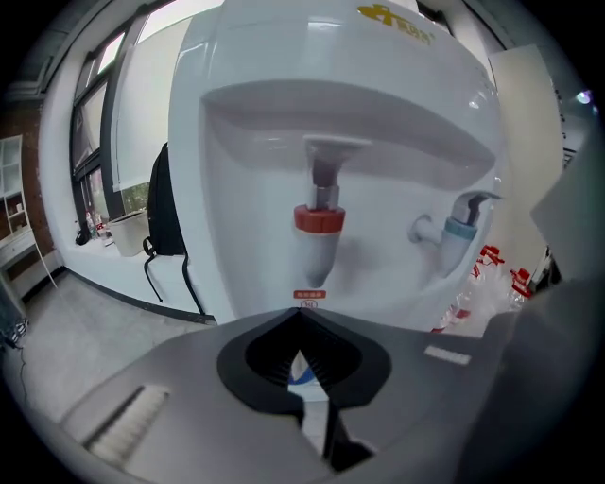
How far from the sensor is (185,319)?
0.62 meters

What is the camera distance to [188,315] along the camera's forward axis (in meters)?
0.61

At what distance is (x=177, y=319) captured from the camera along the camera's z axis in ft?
2.02

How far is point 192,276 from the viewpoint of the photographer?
53.0 centimetres

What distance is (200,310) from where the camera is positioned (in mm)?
597

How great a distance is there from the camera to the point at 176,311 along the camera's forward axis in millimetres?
603

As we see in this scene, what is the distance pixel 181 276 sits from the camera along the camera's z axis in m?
0.53

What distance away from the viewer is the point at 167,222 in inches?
19.71
